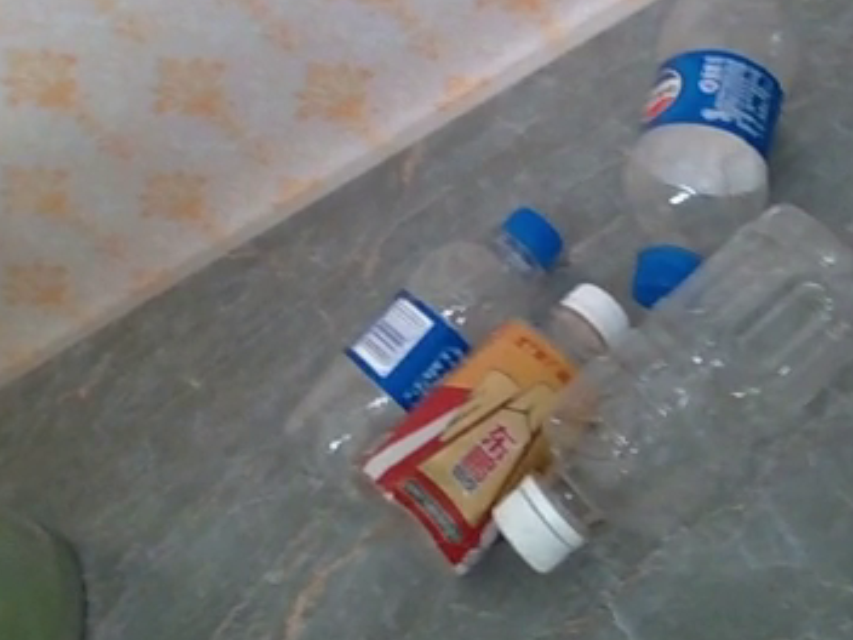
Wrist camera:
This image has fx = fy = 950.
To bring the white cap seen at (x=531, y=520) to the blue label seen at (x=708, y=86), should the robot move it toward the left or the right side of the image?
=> right
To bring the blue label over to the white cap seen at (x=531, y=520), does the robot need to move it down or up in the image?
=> down
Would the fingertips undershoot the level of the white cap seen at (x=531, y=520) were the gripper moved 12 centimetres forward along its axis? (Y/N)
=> Y
